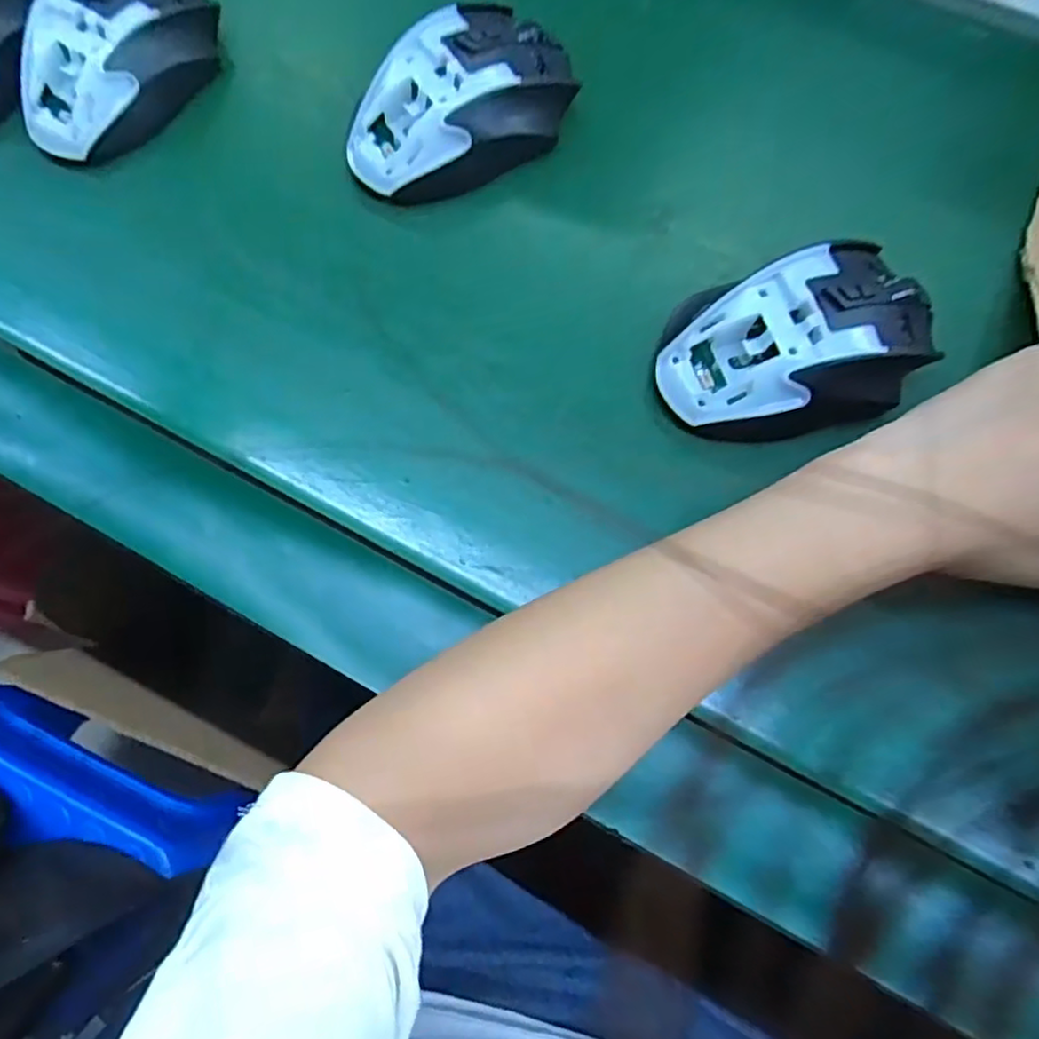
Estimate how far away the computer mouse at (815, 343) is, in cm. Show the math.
Endpoints: (651, 378), (931, 310)
Physical span ≈ 12.2 cm
Apparent span = √((931 - 651)² + (378 - 310)²) = 288 px
Focal length ≈ 690 px
Depth = focal length · physical span / apparent span = 690 · 12.2 / 288 = 29.2 cm
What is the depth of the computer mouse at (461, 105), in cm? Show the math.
Endpoints: (359, 102), (573, 100)
Physical span ≈ 10.1 cm
Apparent span = √((573 - 359)² + (102 - 100)²) = 214 px
Depth = focal length · physical span / apparent span = 690 · 10.1 / 214 = 32.6 cm
